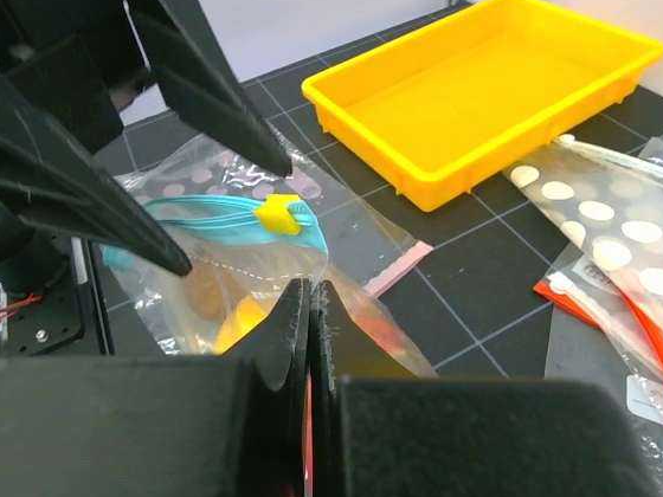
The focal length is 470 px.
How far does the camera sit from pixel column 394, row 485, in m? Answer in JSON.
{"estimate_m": 0.030}

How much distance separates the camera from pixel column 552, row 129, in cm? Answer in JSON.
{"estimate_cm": 51.0}

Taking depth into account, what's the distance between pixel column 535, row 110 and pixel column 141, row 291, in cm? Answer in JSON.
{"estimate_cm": 51.1}

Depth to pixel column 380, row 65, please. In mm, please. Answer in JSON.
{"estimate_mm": 612}

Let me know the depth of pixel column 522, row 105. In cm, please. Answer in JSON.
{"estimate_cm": 58.7}

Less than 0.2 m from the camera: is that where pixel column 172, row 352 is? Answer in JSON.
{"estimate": false}

